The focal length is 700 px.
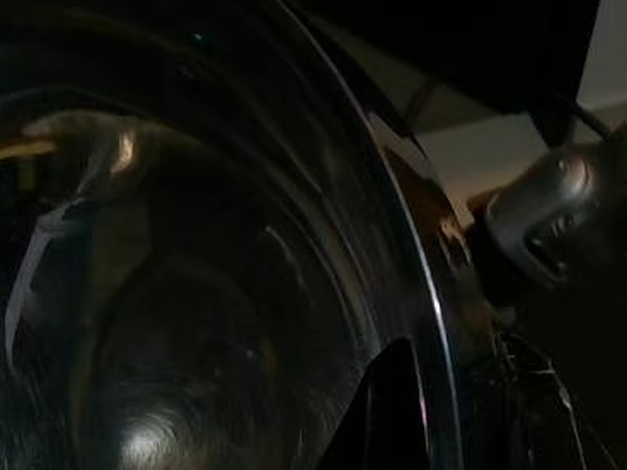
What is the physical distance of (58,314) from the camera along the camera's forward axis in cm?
16.2

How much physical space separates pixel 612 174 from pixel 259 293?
8.95 inches

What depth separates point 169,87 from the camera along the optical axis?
0.443 ft

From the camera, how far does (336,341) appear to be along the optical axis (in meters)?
0.123

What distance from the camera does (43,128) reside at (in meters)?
0.159

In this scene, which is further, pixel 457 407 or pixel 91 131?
pixel 91 131

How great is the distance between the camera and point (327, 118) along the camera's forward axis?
0.092 metres

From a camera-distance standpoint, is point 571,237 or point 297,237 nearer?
point 297,237

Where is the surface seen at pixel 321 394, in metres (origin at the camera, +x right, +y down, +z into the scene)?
(0.001, 0.029, 0.126)

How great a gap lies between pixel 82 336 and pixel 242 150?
6.1 cm

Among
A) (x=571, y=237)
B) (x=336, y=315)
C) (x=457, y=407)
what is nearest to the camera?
(x=457, y=407)

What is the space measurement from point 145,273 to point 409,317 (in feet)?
0.280

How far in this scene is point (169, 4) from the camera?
11.5cm

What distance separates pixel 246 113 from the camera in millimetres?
124

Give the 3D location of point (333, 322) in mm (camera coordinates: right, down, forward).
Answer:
(4, 16, 124)

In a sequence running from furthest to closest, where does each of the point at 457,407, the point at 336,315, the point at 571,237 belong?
the point at 571,237, the point at 336,315, the point at 457,407

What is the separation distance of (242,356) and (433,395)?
0.069 metres

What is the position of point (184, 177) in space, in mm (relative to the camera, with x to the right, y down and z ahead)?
(-26, -11, 145)

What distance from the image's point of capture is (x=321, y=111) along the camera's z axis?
0.093 m

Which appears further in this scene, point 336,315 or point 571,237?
point 571,237

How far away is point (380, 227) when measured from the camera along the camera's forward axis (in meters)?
0.085

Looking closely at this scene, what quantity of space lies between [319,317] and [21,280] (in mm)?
78

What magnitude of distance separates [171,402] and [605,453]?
10.0 centimetres
